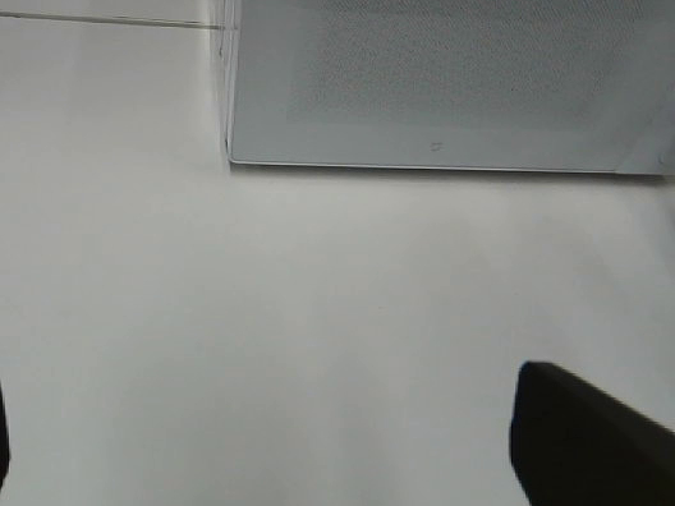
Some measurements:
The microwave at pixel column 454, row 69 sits 0.398 meters from the gripper's fingertips.
